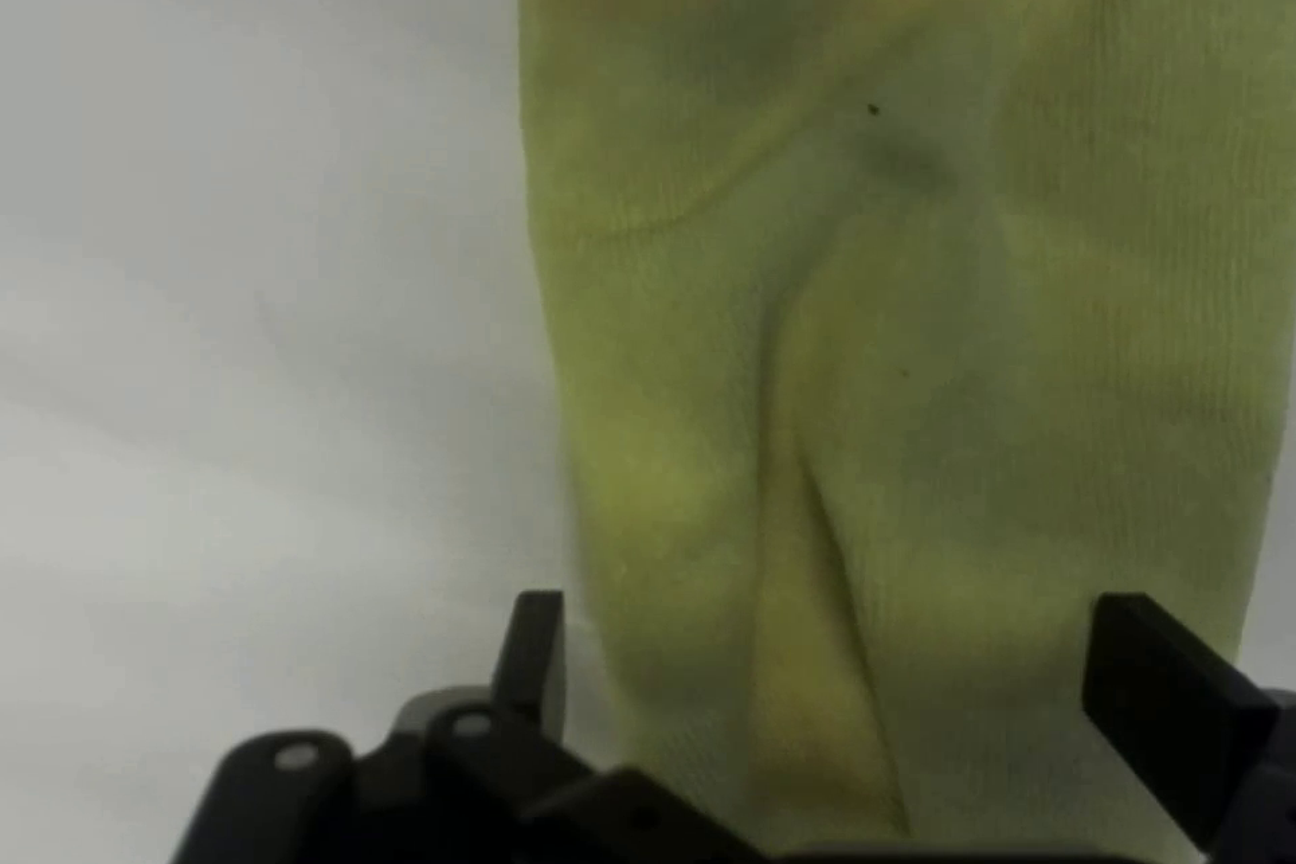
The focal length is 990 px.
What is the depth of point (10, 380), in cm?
17.6
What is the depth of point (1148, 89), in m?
0.167
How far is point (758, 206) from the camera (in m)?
0.170
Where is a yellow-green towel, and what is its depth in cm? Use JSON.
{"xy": [917, 217], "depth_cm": 17.2}
